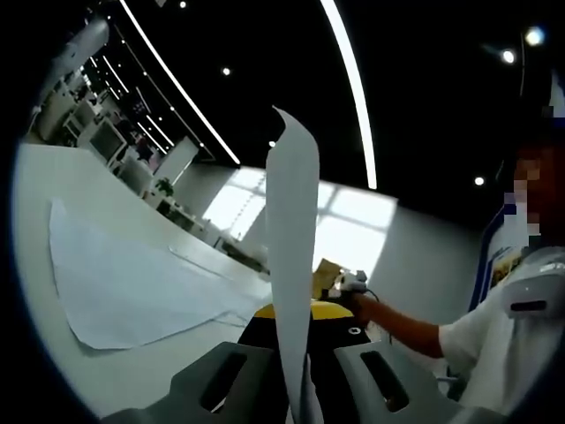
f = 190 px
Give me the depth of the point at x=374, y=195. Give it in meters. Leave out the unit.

3.02

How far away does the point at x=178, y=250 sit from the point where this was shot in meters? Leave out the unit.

0.46

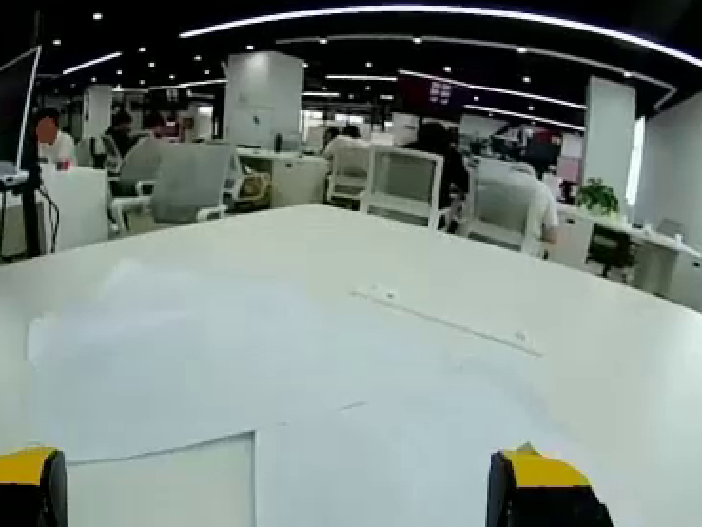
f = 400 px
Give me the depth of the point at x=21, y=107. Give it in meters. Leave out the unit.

0.50

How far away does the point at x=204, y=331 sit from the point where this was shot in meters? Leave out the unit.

0.41

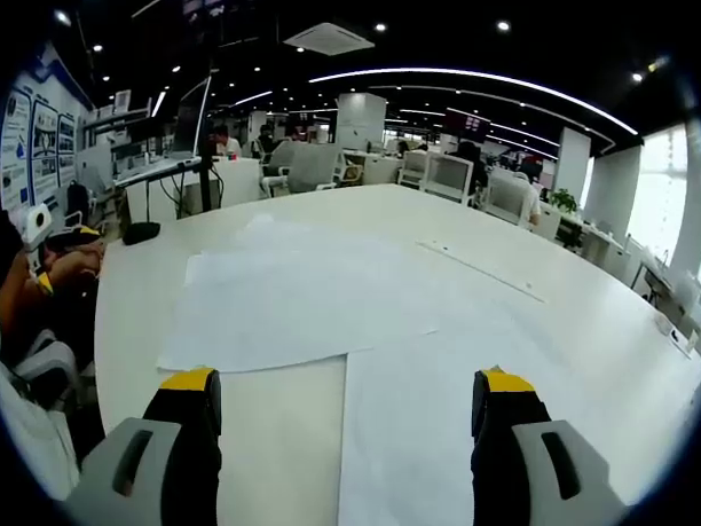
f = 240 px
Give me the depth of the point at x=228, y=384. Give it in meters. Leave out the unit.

0.17

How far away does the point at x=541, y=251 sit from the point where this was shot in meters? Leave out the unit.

0.57

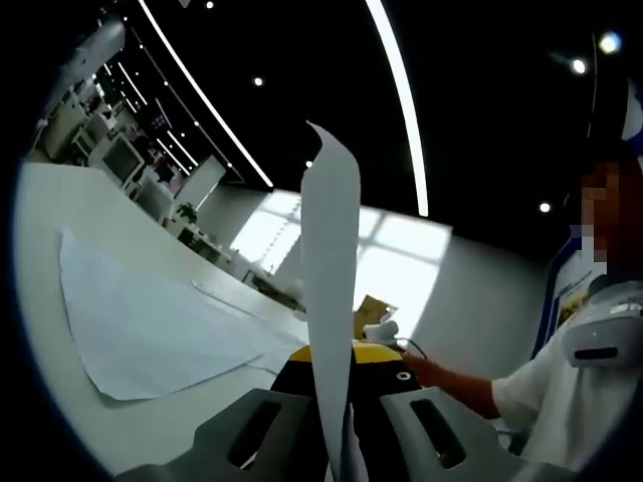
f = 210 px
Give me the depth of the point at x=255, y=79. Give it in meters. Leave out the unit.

1.87

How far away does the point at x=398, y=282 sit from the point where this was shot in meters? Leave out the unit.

2.68

